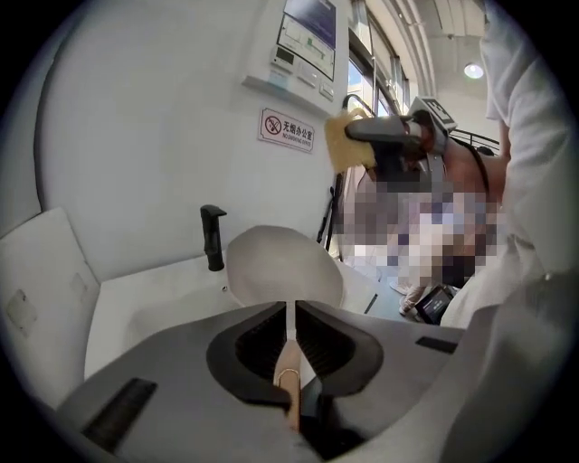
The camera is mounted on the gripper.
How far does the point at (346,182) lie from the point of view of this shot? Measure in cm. 79.0
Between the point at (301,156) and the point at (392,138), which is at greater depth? point at (301,156)
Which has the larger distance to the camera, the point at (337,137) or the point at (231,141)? point at (231,141)
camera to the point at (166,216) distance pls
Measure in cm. 29.2
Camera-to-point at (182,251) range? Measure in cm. 34.4
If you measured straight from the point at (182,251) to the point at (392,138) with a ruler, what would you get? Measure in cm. 53.1
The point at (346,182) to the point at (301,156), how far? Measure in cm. 42.2
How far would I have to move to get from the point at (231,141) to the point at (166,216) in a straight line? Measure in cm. 27.8
